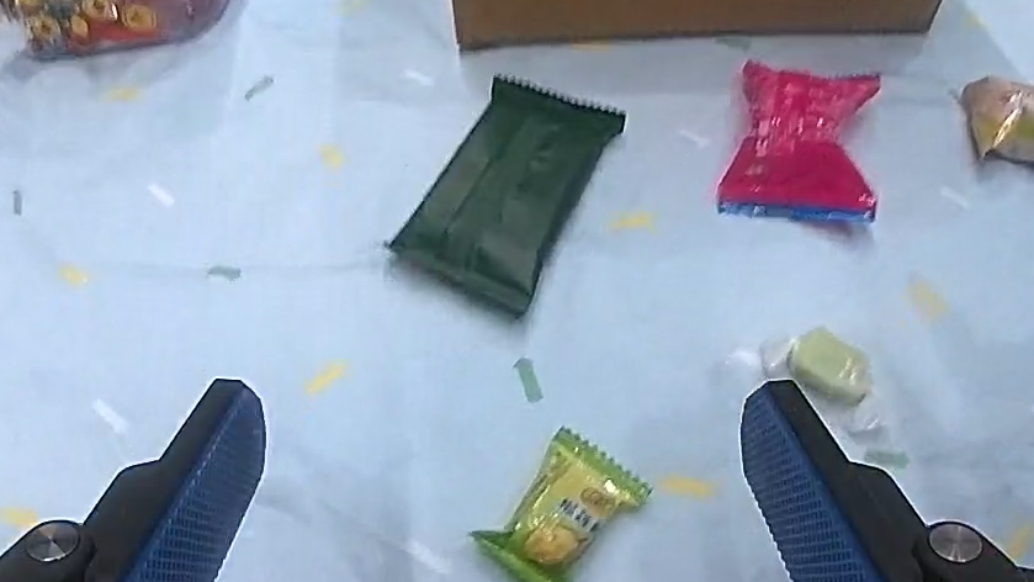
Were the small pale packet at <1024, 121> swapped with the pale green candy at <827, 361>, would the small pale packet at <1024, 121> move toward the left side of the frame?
yes

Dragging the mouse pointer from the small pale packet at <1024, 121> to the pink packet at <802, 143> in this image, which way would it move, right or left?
left

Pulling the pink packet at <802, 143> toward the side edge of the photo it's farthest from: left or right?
left

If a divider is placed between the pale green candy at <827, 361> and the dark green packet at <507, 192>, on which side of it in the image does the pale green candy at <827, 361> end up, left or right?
right

